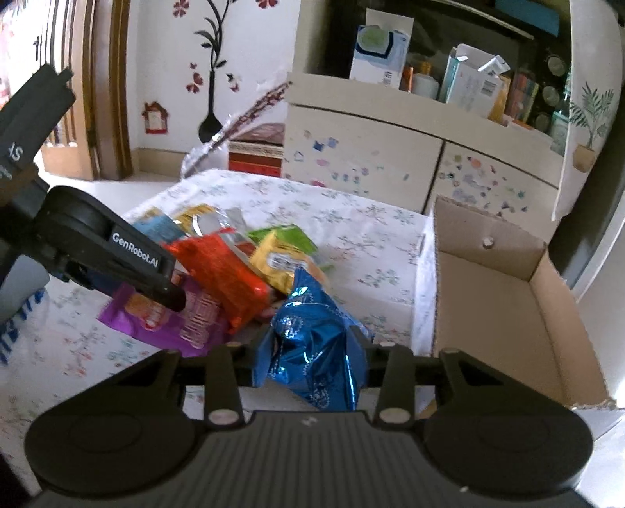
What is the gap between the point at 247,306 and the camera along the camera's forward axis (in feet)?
0.733

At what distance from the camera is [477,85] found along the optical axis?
1.066 ft

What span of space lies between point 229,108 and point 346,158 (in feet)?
2.416

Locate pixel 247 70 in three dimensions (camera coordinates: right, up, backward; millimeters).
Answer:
(-223, 690, -863)

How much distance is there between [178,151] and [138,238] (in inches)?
48.22

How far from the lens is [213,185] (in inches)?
19.26

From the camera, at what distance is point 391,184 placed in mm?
470

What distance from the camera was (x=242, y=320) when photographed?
0.220 metres

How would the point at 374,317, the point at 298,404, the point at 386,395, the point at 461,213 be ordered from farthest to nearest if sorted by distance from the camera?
the point at 461,213 → the point at 374,317 → the point at 298,404 → the point at 386,395

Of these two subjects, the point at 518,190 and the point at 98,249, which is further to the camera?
the point at 518,190

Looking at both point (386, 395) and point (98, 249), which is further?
point (98, 249)

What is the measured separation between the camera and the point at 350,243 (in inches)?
15.06

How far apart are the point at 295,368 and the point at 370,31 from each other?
0.487 m

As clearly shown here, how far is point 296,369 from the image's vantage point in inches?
5.17

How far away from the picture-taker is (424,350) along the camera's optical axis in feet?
0.633

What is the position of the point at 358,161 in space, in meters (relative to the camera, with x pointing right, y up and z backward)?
(0.084, 0.173, -0.467)

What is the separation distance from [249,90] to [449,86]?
2.564 feet

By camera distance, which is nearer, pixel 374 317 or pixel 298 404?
pixel 298 404

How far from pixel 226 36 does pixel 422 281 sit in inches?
42.45

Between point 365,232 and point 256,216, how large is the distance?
15.8cm

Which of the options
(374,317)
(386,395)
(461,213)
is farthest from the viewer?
(461,213)

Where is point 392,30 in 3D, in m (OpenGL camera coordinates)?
(0.136, 0.381, -0.347)

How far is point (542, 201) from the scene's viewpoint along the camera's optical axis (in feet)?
1.252
